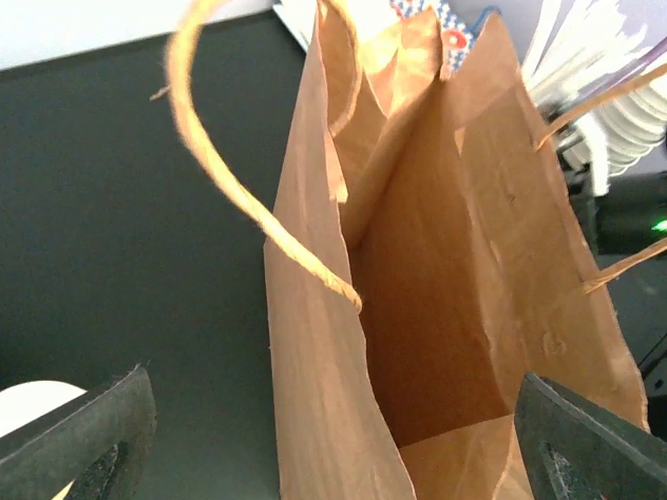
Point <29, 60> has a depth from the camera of 52 centimetres.
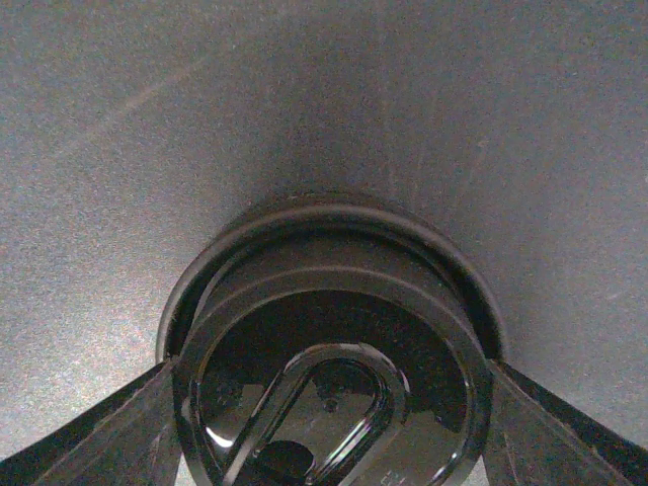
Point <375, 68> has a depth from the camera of 9 centimetres.
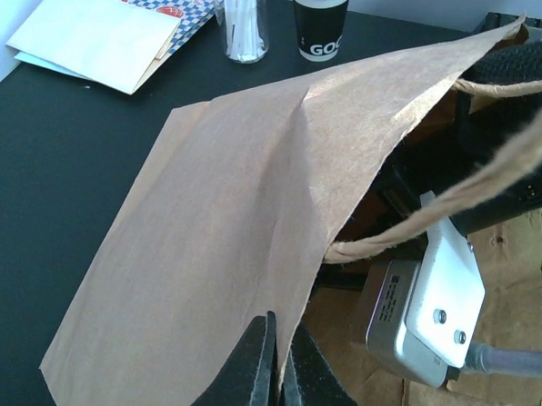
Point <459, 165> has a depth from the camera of 17 centimetres.
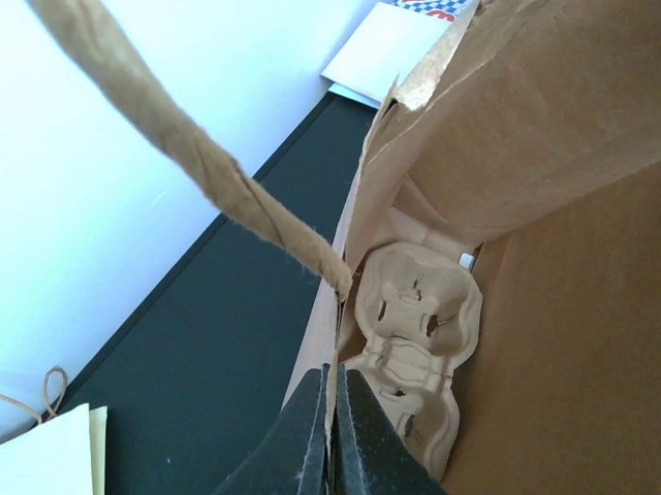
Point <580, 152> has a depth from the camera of 21 centimetres.
